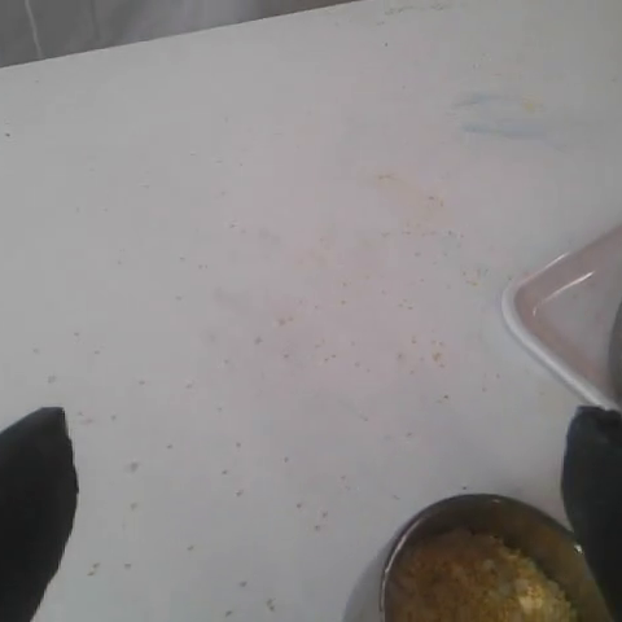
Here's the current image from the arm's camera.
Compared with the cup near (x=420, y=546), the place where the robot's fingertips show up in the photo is higher.
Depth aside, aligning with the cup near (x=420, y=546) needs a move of 3 cm to the right and 7 cm down.
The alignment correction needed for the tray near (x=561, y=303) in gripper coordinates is 13 cm to the right and 6 cm down.
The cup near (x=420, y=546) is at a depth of 19 cm.
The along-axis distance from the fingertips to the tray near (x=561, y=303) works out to 22 cm.
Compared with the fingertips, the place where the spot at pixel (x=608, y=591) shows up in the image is lower.
